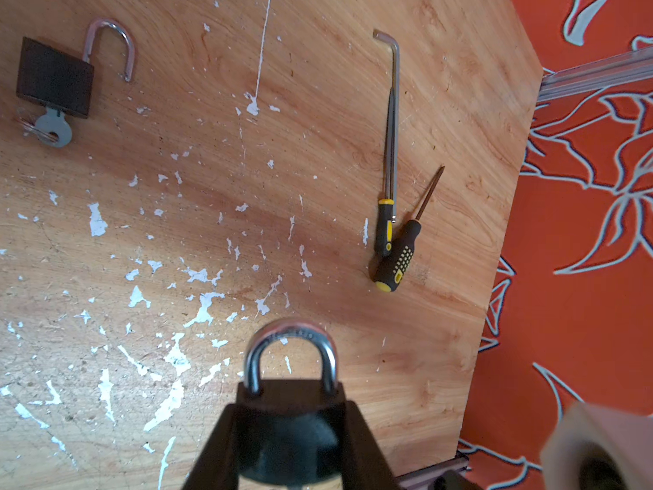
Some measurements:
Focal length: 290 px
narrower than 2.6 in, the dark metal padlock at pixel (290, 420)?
yes

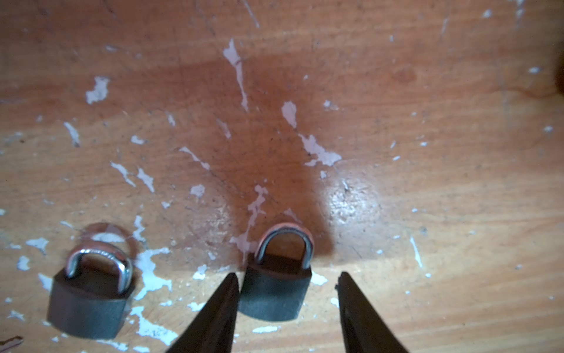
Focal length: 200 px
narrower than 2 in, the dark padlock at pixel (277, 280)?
yes

